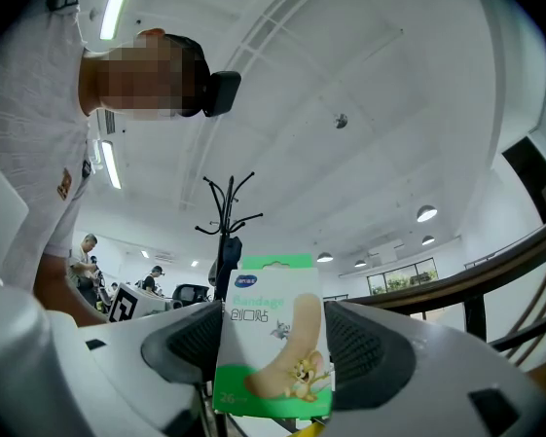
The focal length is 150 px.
Query: depth of the coat stand seen at x=228, y=207
[1] 1.26 metres
[2] 0.81 metres
[3] 1.95 metres
[4] 0.53 metres
Result: 2
Query: Say which is more distant from the camera: the point at x=203, y=294 or the point at x=247, y=102.
[1] the point at x=247, y=102
[2] the point at x=203, y=294
Result: 1
Query: What distance separates the point at x=235, y=116 from the camera?
[1] 3.57 metres
[2] 1.51 metres
[3] 2.32 metres
Result: 3
Query: Check whether the distance from the camera to the point at x=312, y=228 is below 3 metres.
[1] No
[2] Yes
Result: 1
Query: Which lies at the greater depth: the point at x=168, y=122 or the point at x=328, y=162?
[1] the point at x=328, y=162
[2] the point at x=168, y=122
Result: 1
Query: Range to the point at x=301, y=112?
[1] 1.32 metres
[2] 2.34 metres
[3] 0.75 metres
Result: 2
